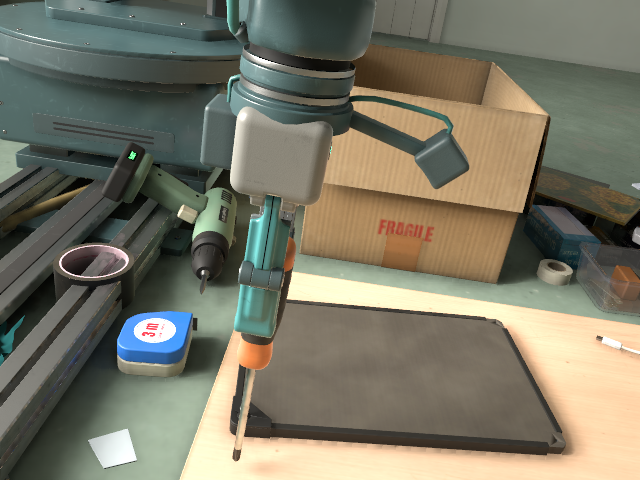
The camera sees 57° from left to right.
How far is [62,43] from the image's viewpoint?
725 millimetres

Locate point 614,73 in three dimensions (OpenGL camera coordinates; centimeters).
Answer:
(143.9, 81.4, -286.5)

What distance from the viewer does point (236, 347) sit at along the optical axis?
1.996 feet

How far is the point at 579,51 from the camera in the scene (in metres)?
2.977

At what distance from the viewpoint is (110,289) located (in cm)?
61.7

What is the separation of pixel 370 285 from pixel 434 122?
21.9 cm

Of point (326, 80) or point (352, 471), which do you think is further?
point (352, 471)

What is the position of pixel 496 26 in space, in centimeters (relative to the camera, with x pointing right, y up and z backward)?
(89.0, 107.6, -295.6)

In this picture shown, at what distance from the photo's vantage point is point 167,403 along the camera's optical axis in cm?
53.8

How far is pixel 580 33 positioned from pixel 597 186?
7.363 ft

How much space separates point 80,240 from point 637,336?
2.324 ft

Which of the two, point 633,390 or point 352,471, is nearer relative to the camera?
point 352,471

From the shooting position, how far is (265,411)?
0.519 m

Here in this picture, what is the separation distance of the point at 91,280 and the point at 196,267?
12.9 cm

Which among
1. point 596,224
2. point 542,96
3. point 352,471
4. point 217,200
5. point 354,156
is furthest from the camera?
point 542,96

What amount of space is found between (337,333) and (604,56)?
2.930 metres

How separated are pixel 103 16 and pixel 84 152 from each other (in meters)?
0.199

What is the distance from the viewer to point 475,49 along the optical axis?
2.978 metres

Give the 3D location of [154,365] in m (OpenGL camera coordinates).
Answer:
(-0.158, -0.120, -0.560)

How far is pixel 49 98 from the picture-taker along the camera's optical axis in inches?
32.04

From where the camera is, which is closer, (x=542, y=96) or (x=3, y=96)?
(x=3, y=96)

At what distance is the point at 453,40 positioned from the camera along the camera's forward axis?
9.848 ft

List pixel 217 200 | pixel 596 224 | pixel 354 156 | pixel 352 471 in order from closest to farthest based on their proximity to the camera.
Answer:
pixel 352 471 → pixel 354 156 → pixel 217 200 → pixel 596 224
